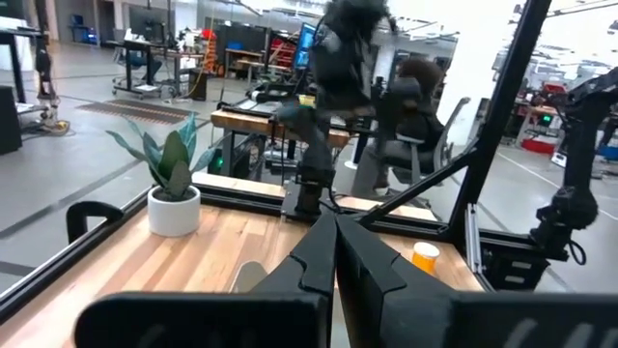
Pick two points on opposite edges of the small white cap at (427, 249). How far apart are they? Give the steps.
Real span ≈ 4.4 cm
Edges: (415, 245), (438, 254)
Apparent span = √((438 - 415)² + (254 - 245)²) = 25 px
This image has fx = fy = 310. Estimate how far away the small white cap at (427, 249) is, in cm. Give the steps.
Distance = focal length · real span / apparent span = 310 · 4.4 / 25 = 54.6 cm
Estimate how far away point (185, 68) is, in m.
4.843
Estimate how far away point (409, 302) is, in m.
0.052
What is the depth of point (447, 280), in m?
0.620
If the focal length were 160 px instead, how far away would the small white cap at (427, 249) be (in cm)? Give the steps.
Distance = focal length · real span / apparent span = 160 · 4.4 / 25 = 28.2 cm
